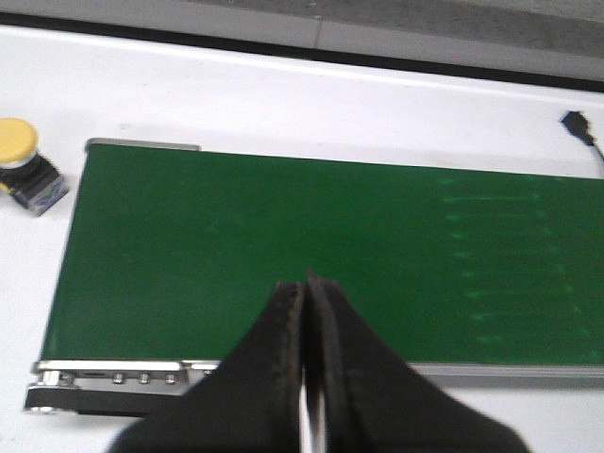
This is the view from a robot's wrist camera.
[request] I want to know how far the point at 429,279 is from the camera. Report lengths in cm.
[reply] 31.6 cm
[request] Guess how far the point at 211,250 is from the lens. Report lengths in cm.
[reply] 30.2 cm
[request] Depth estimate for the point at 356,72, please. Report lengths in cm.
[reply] 50.8 cm
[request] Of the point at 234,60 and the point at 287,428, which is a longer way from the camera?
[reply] the point at 234,60
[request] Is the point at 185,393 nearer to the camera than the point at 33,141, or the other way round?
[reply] the point at 185,393
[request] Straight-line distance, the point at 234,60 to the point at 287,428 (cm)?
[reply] 46.7 cm
